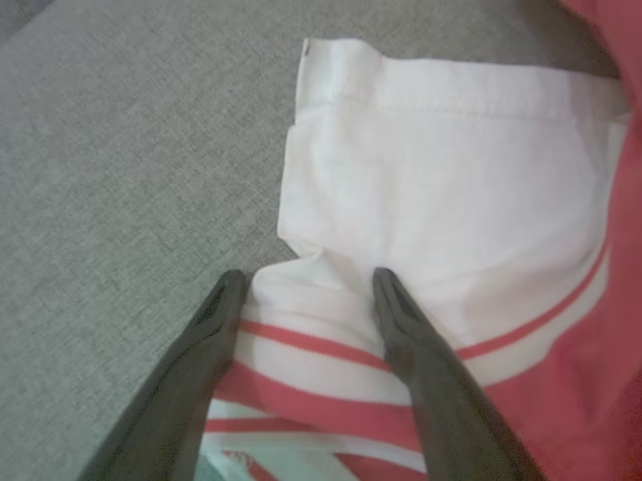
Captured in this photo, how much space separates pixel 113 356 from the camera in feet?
0.33

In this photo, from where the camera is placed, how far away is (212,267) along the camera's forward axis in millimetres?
102

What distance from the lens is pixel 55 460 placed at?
0.10 metres

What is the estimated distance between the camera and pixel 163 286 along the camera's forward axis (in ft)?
0.33

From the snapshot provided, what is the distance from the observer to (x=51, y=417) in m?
0.10

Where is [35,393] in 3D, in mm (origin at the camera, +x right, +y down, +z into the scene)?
(-96, 51, 100)

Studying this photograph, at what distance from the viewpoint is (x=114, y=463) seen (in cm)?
5.0

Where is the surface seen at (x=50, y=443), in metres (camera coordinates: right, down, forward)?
(-0.089, 0.067, 0.097)

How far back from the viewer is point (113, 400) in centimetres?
9.9

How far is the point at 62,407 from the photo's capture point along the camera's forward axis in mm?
98

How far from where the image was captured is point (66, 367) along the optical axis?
0.10m

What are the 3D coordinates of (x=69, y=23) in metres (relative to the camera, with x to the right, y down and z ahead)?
(-0.100, -0.087, 0.125)
